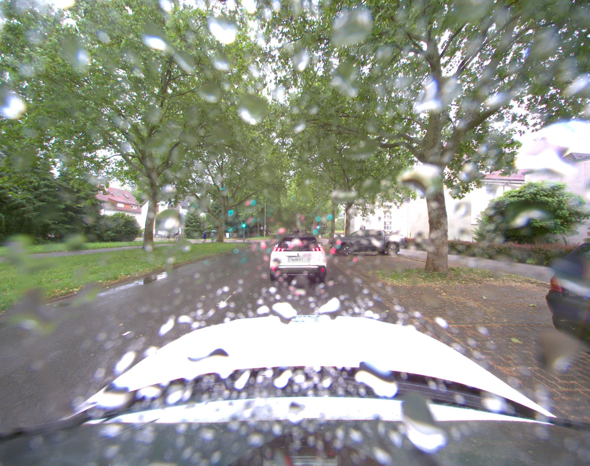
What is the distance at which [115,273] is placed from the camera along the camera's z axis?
7.13 meters

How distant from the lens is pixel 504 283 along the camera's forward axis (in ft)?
20.6

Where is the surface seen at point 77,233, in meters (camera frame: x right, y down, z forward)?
(-24.68, 0.15, 24.58)

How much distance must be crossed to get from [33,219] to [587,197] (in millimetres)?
41955

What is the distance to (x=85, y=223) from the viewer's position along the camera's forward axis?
25.1 m

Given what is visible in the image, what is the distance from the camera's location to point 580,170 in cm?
1408

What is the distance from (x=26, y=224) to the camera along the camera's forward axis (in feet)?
64.6

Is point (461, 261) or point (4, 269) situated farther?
point (461, 261)

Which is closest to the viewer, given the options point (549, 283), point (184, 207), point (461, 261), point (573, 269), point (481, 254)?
point (573, 269)

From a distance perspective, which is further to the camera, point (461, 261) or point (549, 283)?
point (461, 261)

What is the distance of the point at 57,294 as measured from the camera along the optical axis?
206 inches

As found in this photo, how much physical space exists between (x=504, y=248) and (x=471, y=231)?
38.8 feet

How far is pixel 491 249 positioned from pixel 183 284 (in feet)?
50.9

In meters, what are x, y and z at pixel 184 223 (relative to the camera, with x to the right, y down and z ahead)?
(-26.73, -1.88, 51.35)

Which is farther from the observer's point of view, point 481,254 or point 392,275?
point 481,254

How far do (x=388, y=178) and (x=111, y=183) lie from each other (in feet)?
71.7

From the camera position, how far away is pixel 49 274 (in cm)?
678

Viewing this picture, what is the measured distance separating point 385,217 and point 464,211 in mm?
34307

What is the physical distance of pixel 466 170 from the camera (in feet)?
33.5

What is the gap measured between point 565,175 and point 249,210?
5104 cm

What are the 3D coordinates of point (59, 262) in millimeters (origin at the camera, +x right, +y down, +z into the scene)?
(-9492, 1220, 8729)

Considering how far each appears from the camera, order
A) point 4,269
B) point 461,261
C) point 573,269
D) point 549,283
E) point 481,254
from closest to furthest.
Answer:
point 573,269 < point 549,283 < point 4,269 < point 461,261 < point 481,254

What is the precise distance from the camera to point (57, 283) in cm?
585
